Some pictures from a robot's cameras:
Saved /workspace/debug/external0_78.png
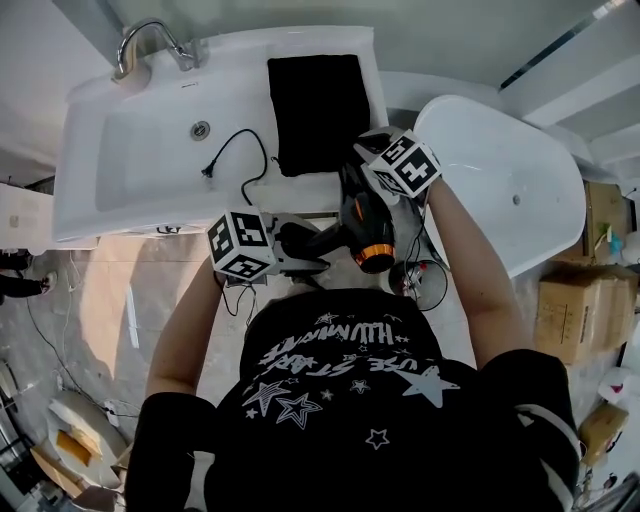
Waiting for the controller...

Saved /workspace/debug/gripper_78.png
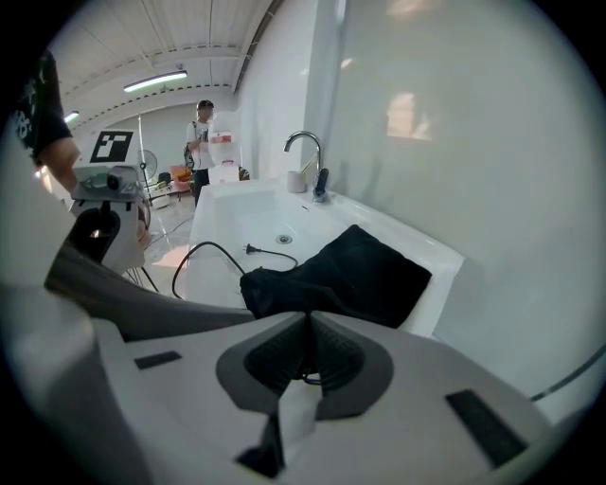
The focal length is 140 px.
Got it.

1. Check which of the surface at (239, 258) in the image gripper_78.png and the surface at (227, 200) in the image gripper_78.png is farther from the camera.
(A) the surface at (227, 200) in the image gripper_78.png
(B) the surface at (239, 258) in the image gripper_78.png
(A) the surface at (227, 200) in the image gripper_78.png
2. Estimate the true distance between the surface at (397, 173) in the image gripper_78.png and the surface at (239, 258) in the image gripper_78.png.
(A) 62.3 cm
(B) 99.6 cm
(A) 62.3 cm
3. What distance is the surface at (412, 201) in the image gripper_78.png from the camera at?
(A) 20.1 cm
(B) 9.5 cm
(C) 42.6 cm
(C) 42.6 cm
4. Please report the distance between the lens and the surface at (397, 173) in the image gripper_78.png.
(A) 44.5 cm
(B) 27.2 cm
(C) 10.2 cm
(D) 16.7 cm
(A) 44.5 cm
